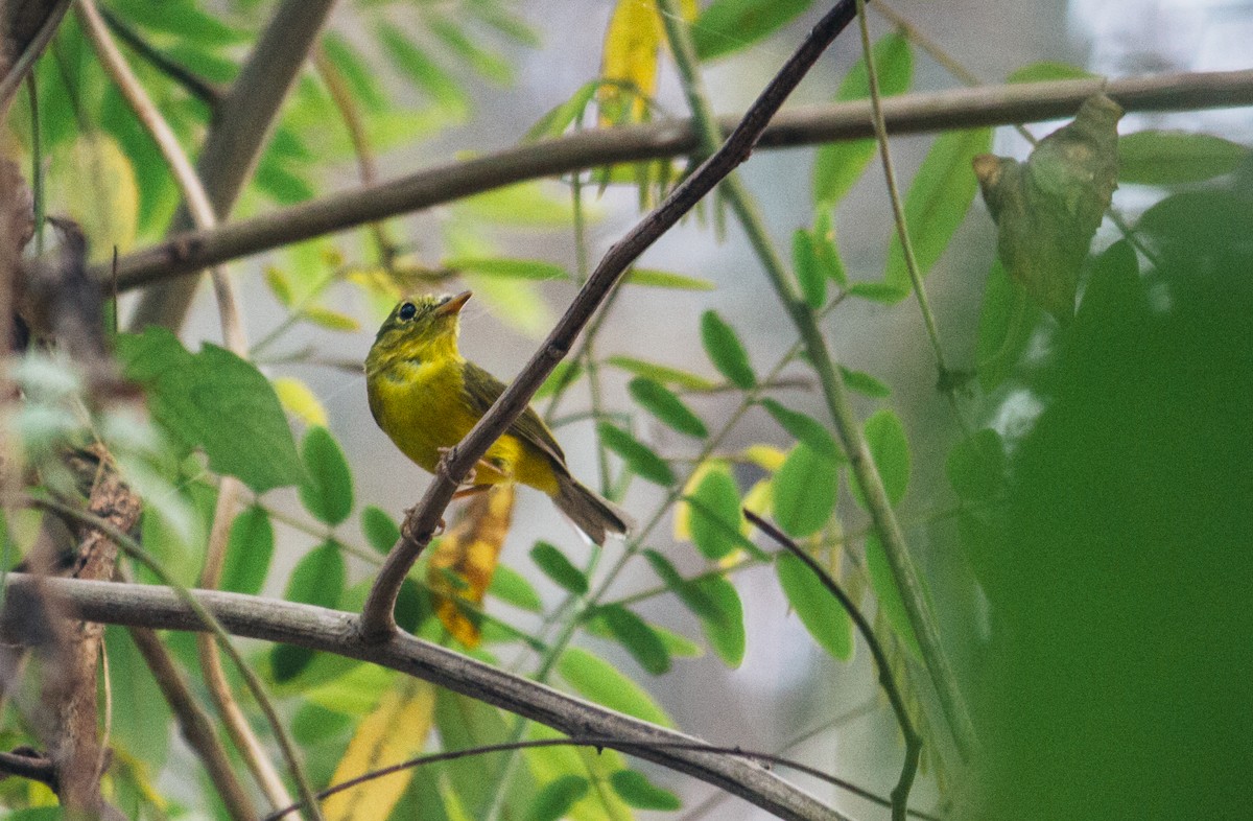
Q: Estimate depth: the yellow leaf near column 469, row 562.
1) 22.1 inches 2) 11.1 inches
A: 1
Q: closer one? pixel column 3, row 493 / the bird
1) pixel column 3, row 493 2) the bird
A: 1
Q: Is the distance from the camera to pixel column 513, row 205 smaller than the distance from the camera to pixel column 907, row 52?
1) No 2) Yes
A: 1
Q: Has pixel column 41, row 492 got more than 33 inches of space between it and the camera?
1) No 2) Yes
A: 1
